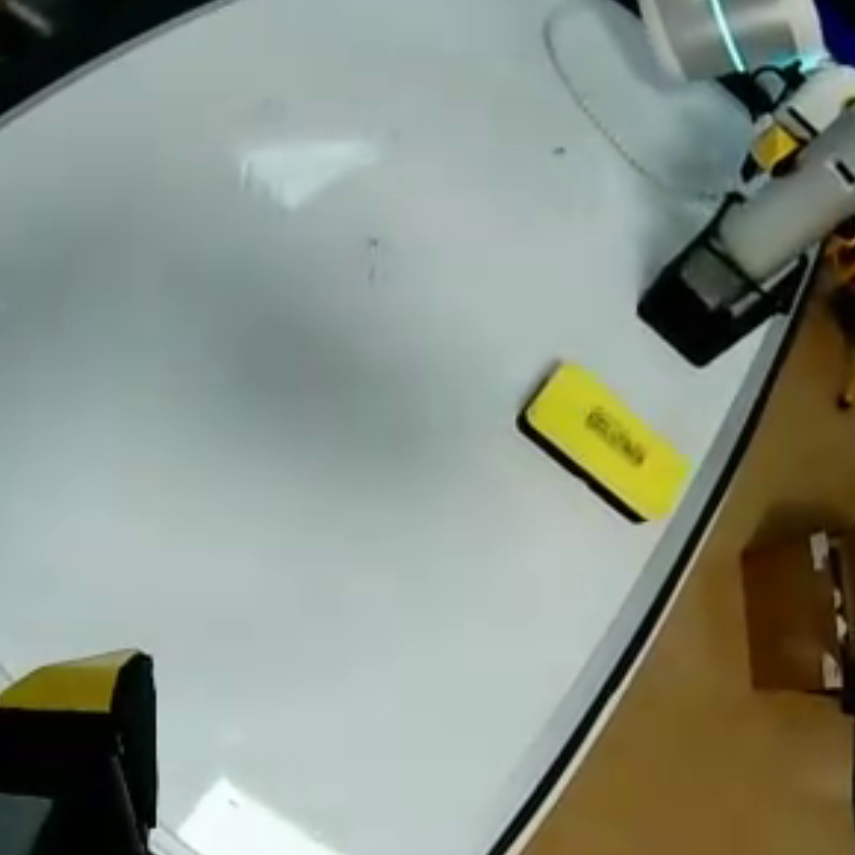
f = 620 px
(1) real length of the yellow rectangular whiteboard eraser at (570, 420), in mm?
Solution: 116 mm
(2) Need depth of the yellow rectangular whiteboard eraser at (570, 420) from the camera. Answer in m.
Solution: 0.377 m
